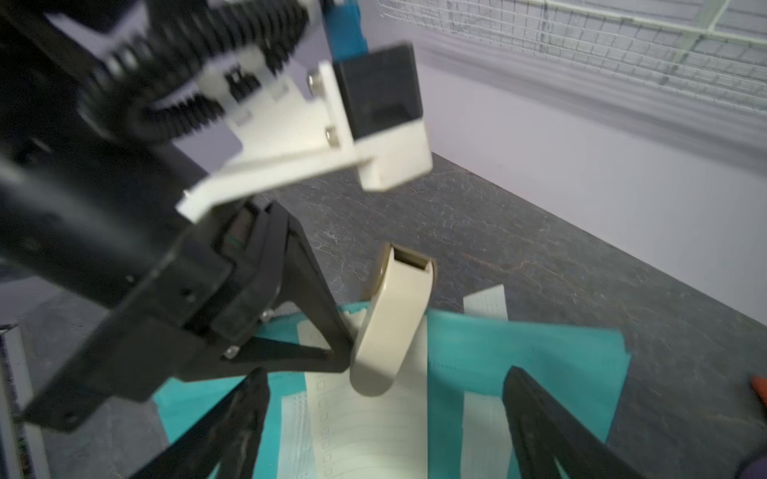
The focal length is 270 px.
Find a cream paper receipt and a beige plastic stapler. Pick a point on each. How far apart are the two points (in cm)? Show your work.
Cream paper receipt: pixel (373, 432), depth: about 14.3 cm
Beige plastic stapler: pixel (392, 327), depth: about 12.6 cm
Difference across the image: about 5.8 cm
Depth difference = 14.3 - 12.6 = 1.7 cm
Straight-line distance = sqrt(difference across the image^2 + depth difference^2) = sqrt(5.8^2 + 1.7^2) = 6.0 cm
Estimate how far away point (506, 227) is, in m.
0.485
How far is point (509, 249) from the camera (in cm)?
45.5
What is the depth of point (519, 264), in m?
0.437
